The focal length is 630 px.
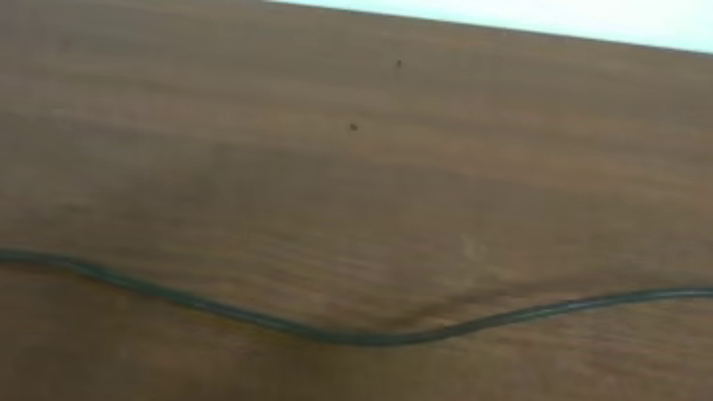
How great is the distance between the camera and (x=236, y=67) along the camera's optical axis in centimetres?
39.2

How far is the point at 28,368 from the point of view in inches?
9.98

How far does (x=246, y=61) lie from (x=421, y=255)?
7.28 inches

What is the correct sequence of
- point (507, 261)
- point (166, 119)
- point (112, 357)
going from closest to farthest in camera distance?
point (112, 357)
point (507, 261)
point (166, 119)

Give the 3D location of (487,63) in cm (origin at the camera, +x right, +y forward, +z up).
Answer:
(8.2, 38.7, 8.5)

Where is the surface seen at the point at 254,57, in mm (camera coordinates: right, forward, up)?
(-61, 400, 88)

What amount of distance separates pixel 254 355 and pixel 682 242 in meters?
0.197

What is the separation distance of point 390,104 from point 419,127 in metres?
0.026

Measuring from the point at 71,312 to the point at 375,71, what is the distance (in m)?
0.211

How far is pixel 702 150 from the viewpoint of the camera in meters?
0.321

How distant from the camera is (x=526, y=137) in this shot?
33.5 cm

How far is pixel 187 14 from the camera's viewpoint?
1.439 ft

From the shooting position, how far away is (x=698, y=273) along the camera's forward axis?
26.5 centimetres

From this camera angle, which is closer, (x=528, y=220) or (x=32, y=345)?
(x=32, y=345)

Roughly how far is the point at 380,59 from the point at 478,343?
0.683ft

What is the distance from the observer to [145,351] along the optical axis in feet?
0.838

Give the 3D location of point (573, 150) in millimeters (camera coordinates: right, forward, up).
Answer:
(116, 326, 27)

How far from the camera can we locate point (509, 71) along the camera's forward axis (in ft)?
1.251

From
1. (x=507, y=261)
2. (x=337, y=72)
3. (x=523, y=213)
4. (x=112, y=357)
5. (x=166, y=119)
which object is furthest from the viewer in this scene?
(x=337, y=72)

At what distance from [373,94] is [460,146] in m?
0.066

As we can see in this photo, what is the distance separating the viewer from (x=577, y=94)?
0.361 m

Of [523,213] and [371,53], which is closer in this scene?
[523,213]
